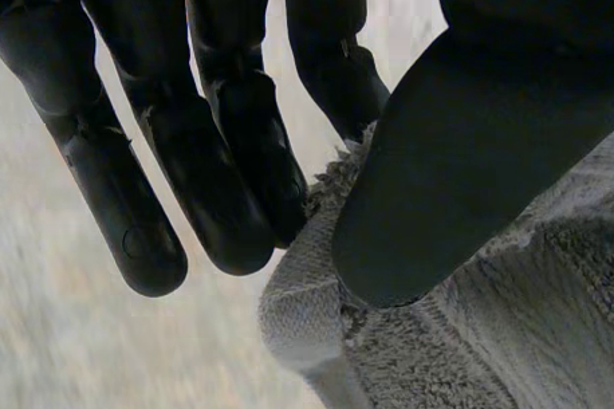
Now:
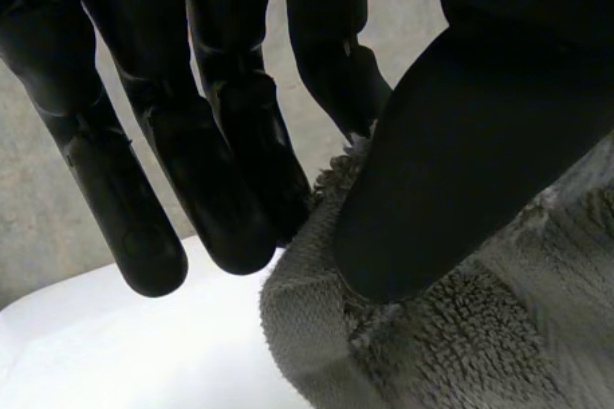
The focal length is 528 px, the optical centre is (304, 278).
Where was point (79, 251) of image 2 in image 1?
out of view
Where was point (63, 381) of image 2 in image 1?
out of view
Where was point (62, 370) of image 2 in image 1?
out of view
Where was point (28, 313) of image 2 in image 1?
out of view
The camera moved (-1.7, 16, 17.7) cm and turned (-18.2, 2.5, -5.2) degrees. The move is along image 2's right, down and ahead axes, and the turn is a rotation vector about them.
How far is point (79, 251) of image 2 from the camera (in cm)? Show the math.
In image 1: out of view, so can't triangulate
Estimated depth ≈ 58.6 cm
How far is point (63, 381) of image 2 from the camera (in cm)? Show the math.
In image 1: out of view, so can't triangulate
Estimated depth ≈ 35.1 cm
